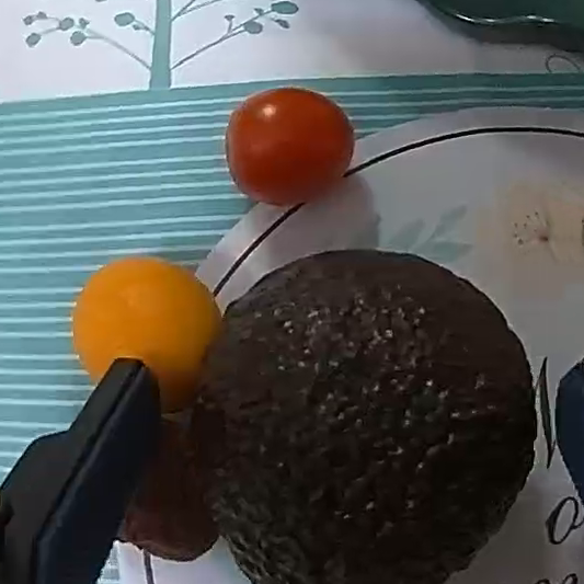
The physical width of the reddish fruit @ [289, 142] comes out to 0.03 metres.
Seen from the camera, the dark avocado @ [363, 428] lies at a depth of 0.09 metres.
